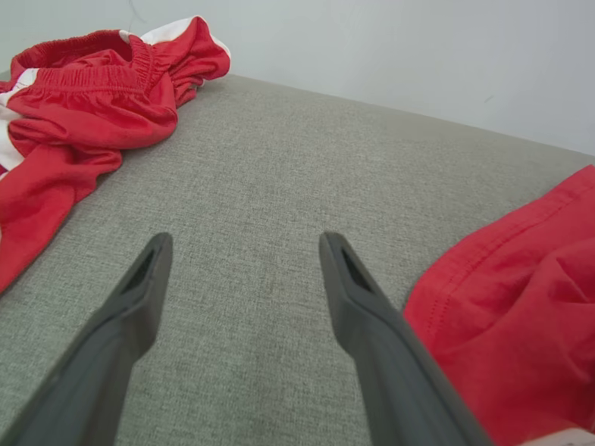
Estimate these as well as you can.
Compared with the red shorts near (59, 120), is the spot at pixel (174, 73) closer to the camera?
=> No.
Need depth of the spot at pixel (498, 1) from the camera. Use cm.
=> 51.6 centimetres.
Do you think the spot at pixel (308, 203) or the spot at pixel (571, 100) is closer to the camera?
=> The spot at pixel (308, 203).
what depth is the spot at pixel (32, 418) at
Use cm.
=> 5.4 centimetres.
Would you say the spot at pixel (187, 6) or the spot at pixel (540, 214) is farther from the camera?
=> The spot at pixel (187, 6).
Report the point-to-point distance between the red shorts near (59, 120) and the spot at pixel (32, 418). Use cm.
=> 18.4 centimetres.
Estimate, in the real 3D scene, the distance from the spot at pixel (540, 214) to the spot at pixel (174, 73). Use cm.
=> 29.6 centimetres.
